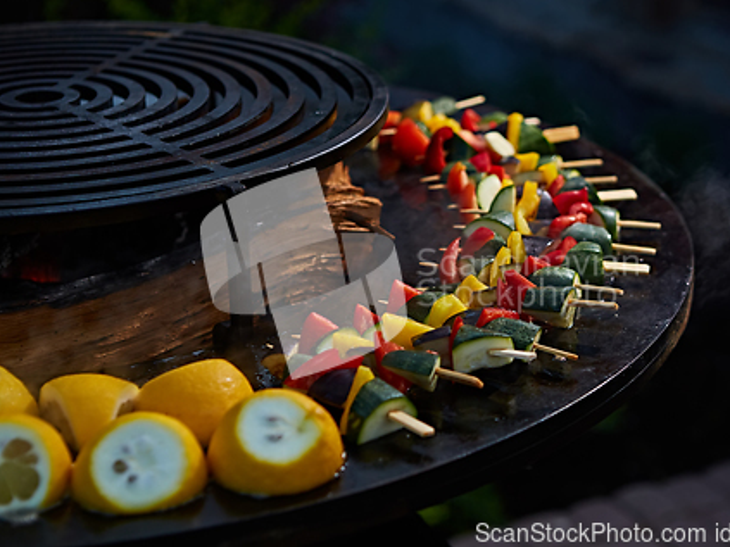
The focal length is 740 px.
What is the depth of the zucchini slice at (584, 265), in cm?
217.8
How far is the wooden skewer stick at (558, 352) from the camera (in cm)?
182.8
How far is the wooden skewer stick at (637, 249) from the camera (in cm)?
237.9
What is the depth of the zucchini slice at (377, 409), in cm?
158.9
